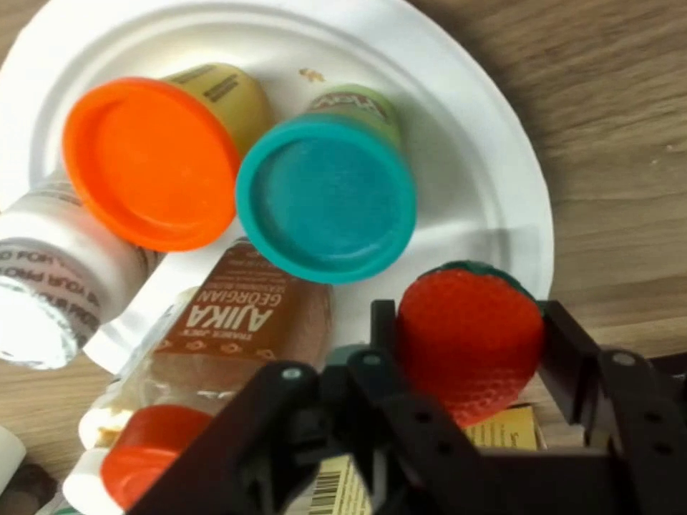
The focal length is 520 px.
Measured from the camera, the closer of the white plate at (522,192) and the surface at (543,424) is the white plate at (522,192).
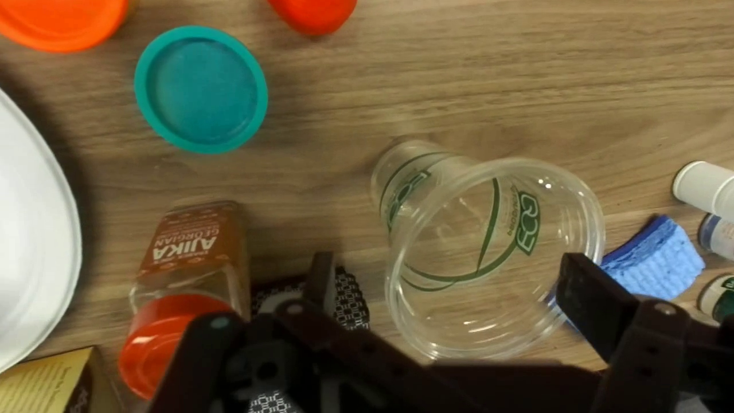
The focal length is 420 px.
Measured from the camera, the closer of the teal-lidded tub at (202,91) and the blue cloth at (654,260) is the teal-lidded tub.
